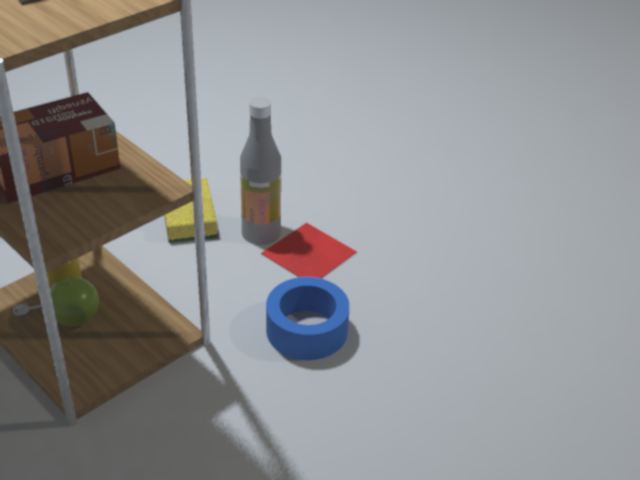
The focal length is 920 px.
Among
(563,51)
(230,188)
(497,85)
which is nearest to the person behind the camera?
(230,188)

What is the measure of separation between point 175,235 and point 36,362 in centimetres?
29.9

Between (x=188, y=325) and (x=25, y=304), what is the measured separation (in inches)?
8.88

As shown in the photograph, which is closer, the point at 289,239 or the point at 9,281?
the point at 9,281

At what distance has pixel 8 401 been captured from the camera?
1139 millimetres

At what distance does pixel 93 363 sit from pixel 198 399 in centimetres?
14.5

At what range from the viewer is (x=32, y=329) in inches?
47.93

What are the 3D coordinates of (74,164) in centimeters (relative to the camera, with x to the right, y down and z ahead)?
(-28.2, -8.7, 105.6)

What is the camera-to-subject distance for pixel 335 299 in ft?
4.044

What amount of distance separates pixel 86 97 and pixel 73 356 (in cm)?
33.4

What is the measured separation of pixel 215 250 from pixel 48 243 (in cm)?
41.3

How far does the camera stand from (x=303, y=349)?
119.7cm

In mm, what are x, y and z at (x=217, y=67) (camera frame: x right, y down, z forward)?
(-201, -338, 1805)

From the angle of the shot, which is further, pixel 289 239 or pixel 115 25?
pixel 289 239

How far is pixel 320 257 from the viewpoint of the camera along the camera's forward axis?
53.87 inches

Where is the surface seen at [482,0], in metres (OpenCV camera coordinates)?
(0.368, -0.543, 2.085)

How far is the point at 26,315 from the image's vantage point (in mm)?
1237

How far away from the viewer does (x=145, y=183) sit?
1.076 metres

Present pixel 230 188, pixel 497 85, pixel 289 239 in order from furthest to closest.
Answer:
pixel 497 85 → pixel 230 188 → pixel 289 239

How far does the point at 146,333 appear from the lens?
3.999 feet

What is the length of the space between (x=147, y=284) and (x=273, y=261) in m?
0.189

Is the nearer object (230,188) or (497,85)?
(230,188)

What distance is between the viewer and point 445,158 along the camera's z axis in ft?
5.207
